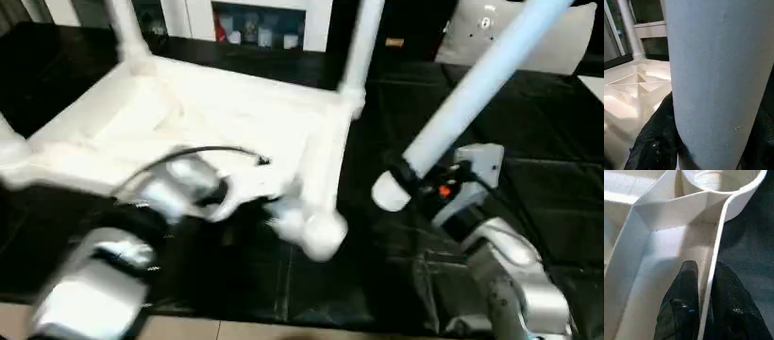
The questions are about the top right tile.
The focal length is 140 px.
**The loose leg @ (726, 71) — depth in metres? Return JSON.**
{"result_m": 0.048}

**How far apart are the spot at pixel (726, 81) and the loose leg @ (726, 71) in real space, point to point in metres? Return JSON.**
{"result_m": 0.004}

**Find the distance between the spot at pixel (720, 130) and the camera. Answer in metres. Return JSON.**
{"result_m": 0.060}

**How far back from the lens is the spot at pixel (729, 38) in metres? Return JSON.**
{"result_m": 0.043}

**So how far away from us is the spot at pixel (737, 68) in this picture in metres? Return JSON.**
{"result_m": 0.048}

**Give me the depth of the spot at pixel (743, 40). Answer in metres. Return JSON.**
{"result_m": 0.043}

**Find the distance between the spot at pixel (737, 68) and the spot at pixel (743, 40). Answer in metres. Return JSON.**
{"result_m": 0.010}

